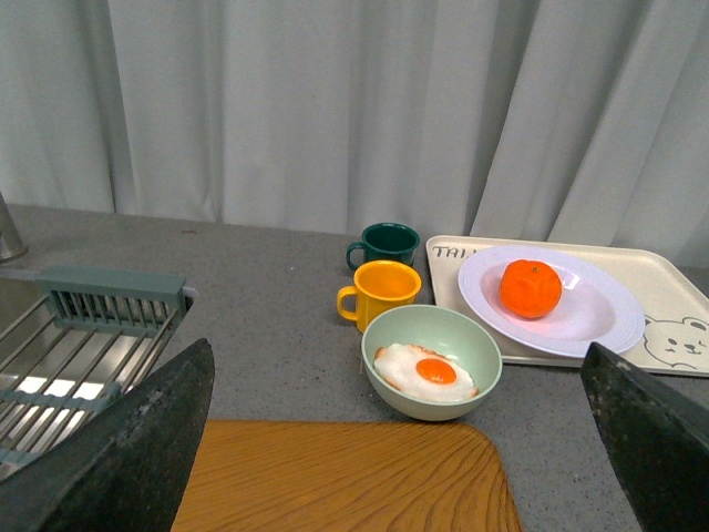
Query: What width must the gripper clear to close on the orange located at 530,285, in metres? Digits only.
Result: 0.071
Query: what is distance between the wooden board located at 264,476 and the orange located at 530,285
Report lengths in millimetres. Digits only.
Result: 366
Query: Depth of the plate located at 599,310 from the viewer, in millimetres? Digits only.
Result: 579
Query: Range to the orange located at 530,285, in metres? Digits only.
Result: 0.531
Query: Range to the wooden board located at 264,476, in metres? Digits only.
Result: 0.354
